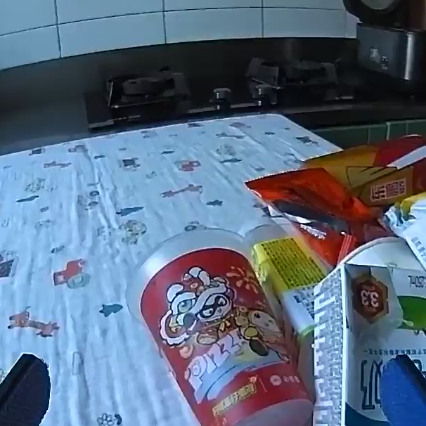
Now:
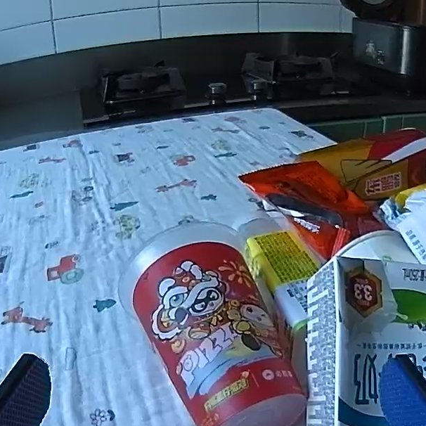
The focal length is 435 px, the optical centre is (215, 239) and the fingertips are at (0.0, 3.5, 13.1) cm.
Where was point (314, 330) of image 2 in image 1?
[321, 335]
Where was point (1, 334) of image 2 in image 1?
[8, 339]
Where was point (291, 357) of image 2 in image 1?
[298, 362]
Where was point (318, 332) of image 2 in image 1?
[325, 338]
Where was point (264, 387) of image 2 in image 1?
[271, 392]
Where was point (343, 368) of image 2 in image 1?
[350, 373]
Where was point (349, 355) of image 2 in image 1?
[356, 361]
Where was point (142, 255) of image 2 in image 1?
[149, 261]
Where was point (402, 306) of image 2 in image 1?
[408, 313]
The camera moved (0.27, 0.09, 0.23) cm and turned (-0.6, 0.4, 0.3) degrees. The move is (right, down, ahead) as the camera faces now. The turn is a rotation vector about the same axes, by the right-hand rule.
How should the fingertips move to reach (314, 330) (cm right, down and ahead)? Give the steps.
In image 1: (321, 335)
Lens distortion: small
Corrected for the turn = (321, 335) rotated by (0.6, -0.4, -0.3) degrees = (318, 330)
Shift in x = 318 - 314 = 4 px, too small to triangulate
Estimated depth ≈ 21.4 cm
Right of the camera ≈ 5.0 cm
Down from the camera ≈ 4.6 cm
From the fingertips = (right, down, depth) - fingertips = (5.0, 4.6, 21.4) - (0.0, 3.5, 13.1) = (5.0, 1.1, 8.3) cm
Is that point where the fingertips would close? no
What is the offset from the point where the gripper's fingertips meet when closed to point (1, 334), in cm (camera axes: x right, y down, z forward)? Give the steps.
In image 1: (8, 339)
Lens distortion: too large to triangulate
Estimated depth ≈ 30.9 cm
Right of the camera ≈ -16.9 cm
Down from the camera ≈ 7.6 cm
From the fingertips = (right, down, depth) - fingertips = (-16.9, 7.6, 30.9) - (0.0, 3.5, 13.1) = (-16.9, 4.1, 17.8) cm
Is that point where the fingertips would close? no
